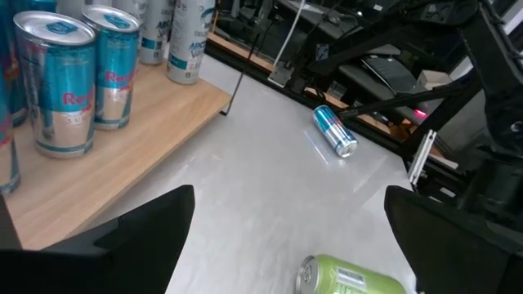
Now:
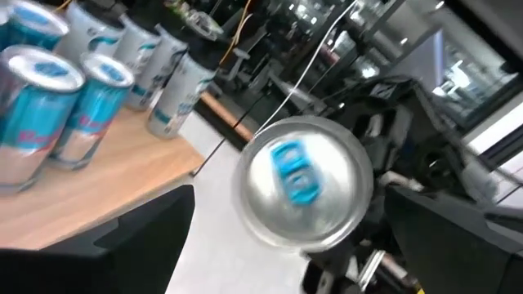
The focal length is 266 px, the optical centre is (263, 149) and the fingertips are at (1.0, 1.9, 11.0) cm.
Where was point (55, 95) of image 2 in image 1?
[76, 49]
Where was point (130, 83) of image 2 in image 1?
[137, 28]
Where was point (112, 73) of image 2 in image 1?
[116, 22]
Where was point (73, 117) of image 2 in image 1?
[99, 75]
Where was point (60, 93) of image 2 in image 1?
[80, 46]
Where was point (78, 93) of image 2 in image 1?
[94, 46]
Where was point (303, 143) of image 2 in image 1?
out of view
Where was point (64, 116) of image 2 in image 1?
[91, 72]
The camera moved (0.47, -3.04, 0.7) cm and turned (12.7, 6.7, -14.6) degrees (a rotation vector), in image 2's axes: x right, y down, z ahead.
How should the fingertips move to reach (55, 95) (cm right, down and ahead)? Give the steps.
Match in image 1: (76, 49)
Lens distortion: small
Corrected for the turn = (76, 49) rotated by (-12.7, -6.7, 14.6) degrees = (68, 59)
Disparity in y = 59 − 95 = -36 px
Pixels from centre = 59 − 149 = -90 px
Depth = (focal length × move down − pixels from centre × move ahead) ÷ disparity = (266 × (-3.04) − (-90) × 0.7) ÷ (-36) = (-808.64 − (-63)) ÷ (-36) = -745.64 ÷ (-36) = 20.7 cm
Right of the camera ≈ -16.5 cm
Down from the camera ≈ -4.3 cm
Offset = (right, down, depth) − fingertips = (-16.5, -4.3, 20.7) − (1.0, 1.9, 11.0) = (-17.5, -6.2, 9.7) cm
Between the fingers? no
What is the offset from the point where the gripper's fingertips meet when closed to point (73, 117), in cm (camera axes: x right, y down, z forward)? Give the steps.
Match in image 1: (99, 75)
Lens distortion: small
Corrected for the turn = (99, 75) rotated by (-12.7, -6.7, 14.6) degrees = (81, 89)
Disparity in y = 89 − 117 = -28 px
Pixels from centre = 89 − 149 = -60 px
Depth = (focal length × move down − pixels from centre × move ahead) ÷ disparity = (266 × (-3.04) − (-60) × 0.7) ÷ (-28) = (-808.64 − (-42)) ÷ (-28) = -766.64 ÷ (-28) = 27.4 cm
Right of the camera ≈ -20.0 cm
Down from the camera ≈ -3.4 cm
Offset = (right, down, depth) − fingertips = (-20.0, -3.4, 27.4) − (1.0, 1.9, 11.0) = (-21.0, -5.3, 16.4) cm
Between the fingers? no
